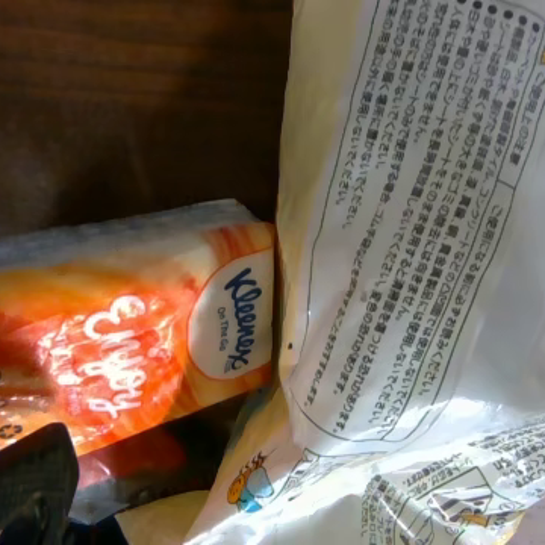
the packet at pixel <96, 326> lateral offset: 4.6 centimeters left.
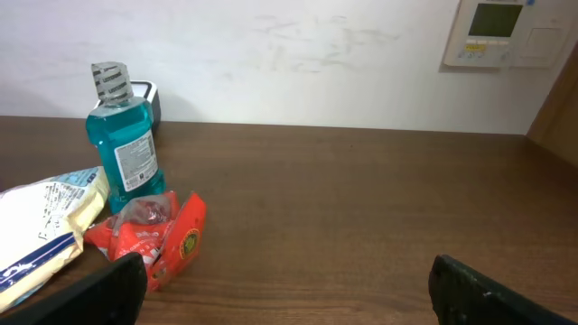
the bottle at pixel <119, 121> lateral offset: 17.3 centimeters left.
